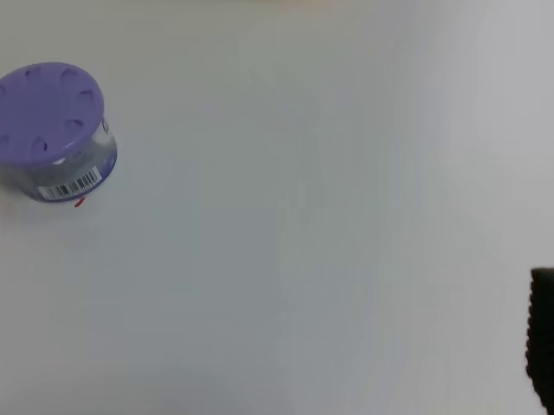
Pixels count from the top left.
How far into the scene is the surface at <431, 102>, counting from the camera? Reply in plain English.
The surface at <431, 102> sits 467 mm from the camera.
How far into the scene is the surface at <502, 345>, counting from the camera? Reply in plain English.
The surface at <502, 345> sits 368 mm from the camera.
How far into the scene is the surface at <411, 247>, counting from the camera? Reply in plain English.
The surface at <411, 247> sits 405 mm from the camera.
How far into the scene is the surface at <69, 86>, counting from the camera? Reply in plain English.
The surface at <69, 86> sits 430 mm from the camera.
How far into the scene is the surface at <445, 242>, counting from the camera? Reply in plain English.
The surface at <445, 242> sits 405 mm from the camera.
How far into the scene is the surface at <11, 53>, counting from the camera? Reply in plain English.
The surface at <11, 53> sits 531 mm from the camera.
